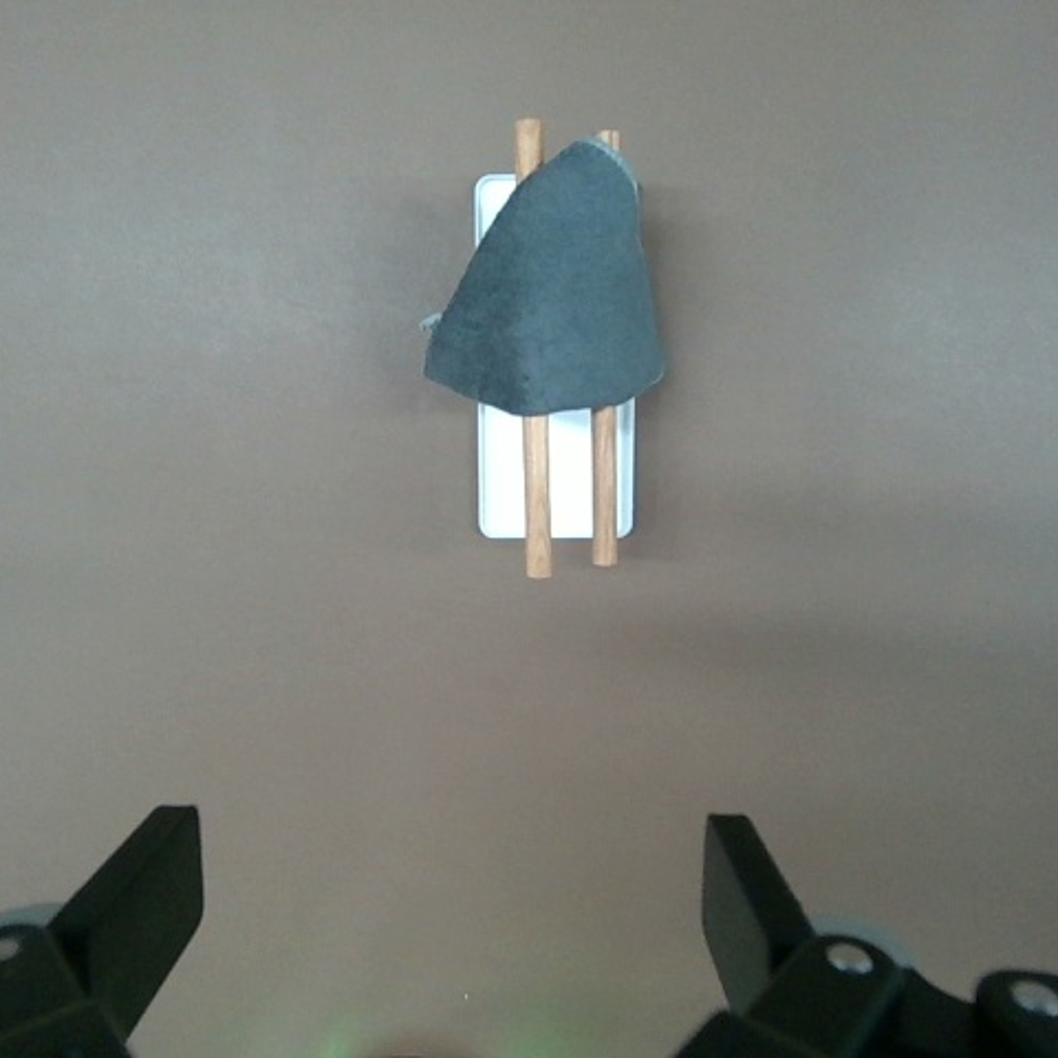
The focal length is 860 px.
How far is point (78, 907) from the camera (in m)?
0.119
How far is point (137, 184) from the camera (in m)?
0.566
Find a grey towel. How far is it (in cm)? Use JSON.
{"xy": [543, 331], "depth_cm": 44.5}
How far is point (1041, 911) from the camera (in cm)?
63.3
